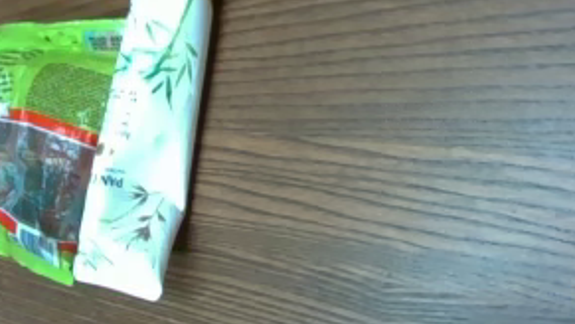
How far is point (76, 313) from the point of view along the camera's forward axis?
1.368 ft

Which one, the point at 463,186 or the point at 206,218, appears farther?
the point at 206,218

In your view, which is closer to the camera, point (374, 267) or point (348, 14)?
point (374, 267)

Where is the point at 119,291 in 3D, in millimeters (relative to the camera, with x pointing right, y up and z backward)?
(-97, -74, -367)

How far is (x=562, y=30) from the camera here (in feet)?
1.07

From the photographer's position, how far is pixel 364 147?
0.36 m

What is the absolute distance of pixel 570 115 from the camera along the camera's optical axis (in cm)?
31.8

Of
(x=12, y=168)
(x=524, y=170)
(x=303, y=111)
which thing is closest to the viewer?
(x=524, y=170)

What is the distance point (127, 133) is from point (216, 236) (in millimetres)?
81

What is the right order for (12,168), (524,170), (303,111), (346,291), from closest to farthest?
(524,170), (346,291), (303,111), (12,168)

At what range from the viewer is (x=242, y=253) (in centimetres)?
37.5

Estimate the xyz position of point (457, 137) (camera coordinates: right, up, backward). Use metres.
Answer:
(0.087, 0.013, -0.337)

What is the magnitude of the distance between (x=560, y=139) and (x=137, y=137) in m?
0.22

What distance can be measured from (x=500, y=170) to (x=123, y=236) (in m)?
0.20

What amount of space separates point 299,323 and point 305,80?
13.8 centimetres

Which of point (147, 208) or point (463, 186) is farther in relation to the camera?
point (147, 208)

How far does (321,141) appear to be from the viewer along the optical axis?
0.37m

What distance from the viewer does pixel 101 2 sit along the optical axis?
17.77 inches

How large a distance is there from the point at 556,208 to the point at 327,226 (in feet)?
0.38

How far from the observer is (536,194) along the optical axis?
12.55 inches

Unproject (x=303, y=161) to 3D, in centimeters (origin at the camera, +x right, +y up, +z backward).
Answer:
(0.9, 0.1, -36.9)

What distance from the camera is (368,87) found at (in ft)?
1.18

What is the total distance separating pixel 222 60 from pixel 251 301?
14.9 cm
